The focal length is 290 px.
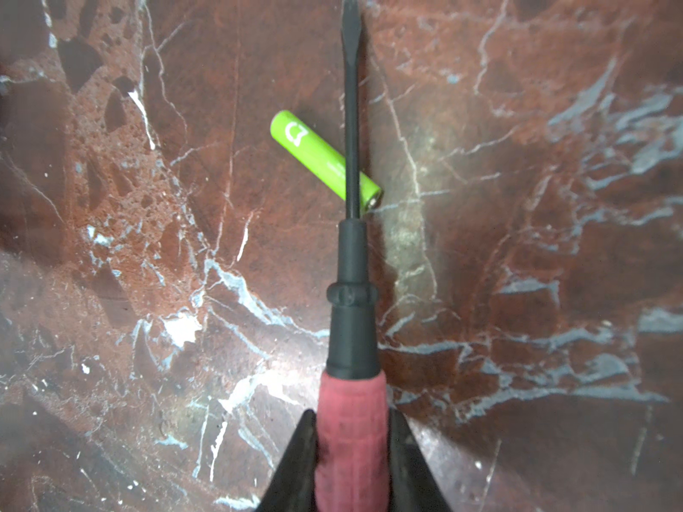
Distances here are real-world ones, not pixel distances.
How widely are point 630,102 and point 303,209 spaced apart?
0.10 meters

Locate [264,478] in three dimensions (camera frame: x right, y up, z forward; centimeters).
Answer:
(-3.4, -9.3, 12.8)

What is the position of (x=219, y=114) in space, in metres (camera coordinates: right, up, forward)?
(-0.049, 0.054, 0.118)

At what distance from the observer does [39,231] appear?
0.17 m

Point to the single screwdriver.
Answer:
(351, 310)

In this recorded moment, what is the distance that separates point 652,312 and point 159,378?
0.19 metres

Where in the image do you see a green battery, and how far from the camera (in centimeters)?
(326, 159), 9.6 centimeters

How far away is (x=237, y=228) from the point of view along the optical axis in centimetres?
12.1

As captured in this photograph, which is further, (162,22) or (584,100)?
(162,22)

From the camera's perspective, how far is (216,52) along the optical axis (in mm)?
116

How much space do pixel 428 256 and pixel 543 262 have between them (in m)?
0.03

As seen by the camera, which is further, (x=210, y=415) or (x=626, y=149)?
(x=210, y=415)

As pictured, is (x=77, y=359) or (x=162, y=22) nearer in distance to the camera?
(x=162, y=22)

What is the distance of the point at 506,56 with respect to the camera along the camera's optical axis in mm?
83

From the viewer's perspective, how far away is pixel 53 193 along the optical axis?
0.16 m

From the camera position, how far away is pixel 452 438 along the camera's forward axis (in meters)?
0.10

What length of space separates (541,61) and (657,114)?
1.23 inches

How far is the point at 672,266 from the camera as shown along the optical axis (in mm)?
74

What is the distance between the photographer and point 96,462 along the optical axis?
169 millimetres
